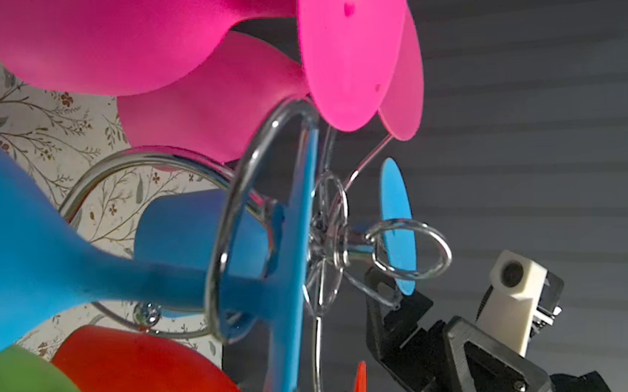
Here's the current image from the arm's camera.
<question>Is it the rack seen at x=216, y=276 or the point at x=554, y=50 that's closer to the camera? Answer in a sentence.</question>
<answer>In the comparison between the rack seen at x=216, y=276 and the point at x=554, y=50, the closer to the camera is the rack seen at x=216, y=276.</answer>
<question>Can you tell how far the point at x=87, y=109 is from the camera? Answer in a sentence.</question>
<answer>The range from the camera to the point at x=87, y=109 is 505 millimeters.</answer>
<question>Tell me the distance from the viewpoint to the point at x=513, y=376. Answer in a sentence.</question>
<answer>The distance from the camera to the point at x=513, y=376 is 362 millimeters.</answer>
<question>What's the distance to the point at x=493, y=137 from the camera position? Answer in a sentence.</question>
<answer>Measured from the camera, the point at x=493, y=137 is 751 millimeters away.</answer>
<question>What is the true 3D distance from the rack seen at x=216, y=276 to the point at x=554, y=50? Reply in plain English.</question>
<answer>Straight-line distance, the rack seen at x=216, y=276 to the point at x=554, y=50: 752 millimeters.</answer>
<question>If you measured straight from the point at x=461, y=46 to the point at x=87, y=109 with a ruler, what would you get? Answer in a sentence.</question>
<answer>The distance from the point at x=461, y=46 to the point at x=87, y=109 is 550 millimeters.</answer>
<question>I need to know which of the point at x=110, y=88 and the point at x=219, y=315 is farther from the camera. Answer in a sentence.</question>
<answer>Comparing the point at x=110, y=88 with the point at x=219, y=315, the object at greater depth is the point at x=110, y=88.</answer>
